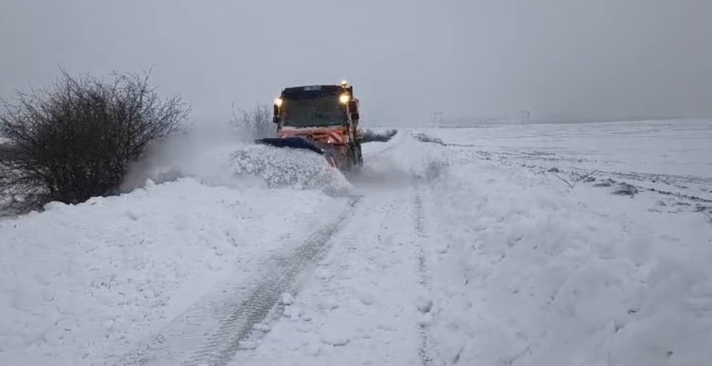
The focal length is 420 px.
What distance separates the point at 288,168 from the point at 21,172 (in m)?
6.02

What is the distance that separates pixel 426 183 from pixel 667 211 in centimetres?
793

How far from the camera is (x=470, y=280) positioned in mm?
5020

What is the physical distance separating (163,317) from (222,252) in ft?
6.25

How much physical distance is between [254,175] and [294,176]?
1.03 meters

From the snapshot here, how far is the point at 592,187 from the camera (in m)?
8.24

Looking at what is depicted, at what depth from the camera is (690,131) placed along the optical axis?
4559 centimetres

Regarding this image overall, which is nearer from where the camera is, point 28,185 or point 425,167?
point 28,185

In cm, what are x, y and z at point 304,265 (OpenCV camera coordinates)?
(-70, 113, 571)

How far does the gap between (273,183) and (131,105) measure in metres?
4.16

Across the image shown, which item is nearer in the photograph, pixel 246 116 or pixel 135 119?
pixel 135 119

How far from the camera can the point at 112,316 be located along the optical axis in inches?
161

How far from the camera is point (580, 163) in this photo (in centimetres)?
1881

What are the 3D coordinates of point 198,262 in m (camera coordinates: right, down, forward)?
(-2.10, 1.06, 5.61)

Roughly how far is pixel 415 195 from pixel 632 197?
5.08 m

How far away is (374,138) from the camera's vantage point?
5834 centimetres

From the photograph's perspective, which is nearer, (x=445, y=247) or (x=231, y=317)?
(x=231, y=317)

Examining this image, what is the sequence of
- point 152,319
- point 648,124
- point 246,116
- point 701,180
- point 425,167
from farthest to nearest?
point 648,124 > point 246,116 > point 425,167 > point 701,180 > point 152,319

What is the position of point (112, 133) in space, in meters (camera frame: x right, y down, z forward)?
(-5.92, -1.21, 10.23)

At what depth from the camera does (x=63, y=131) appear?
30.7 feet

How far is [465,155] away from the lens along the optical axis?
68.5 feet

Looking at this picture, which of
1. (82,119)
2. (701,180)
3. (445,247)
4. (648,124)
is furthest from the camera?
(648,124)

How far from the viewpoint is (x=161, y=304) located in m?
4.50
